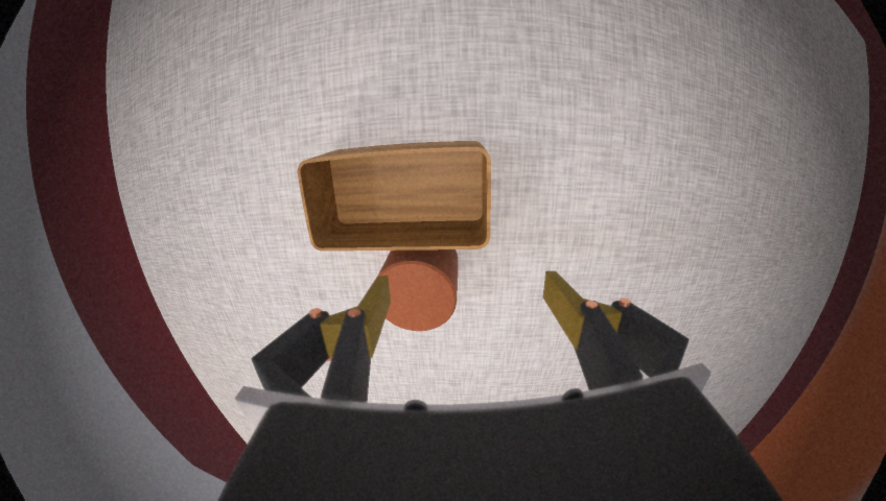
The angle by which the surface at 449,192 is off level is 0 degrees.
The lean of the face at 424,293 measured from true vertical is 90 degrees.
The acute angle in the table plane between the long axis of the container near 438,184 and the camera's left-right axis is 2 degrees.
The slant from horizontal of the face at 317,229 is 90 degrees.
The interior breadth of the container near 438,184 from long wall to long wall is 51mm.
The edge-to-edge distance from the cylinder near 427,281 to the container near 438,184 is 4mm.
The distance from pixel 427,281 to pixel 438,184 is 65mm.
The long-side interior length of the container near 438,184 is 101mm.
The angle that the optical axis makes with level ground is 65 degrees.
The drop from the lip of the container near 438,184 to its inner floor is 42mm.
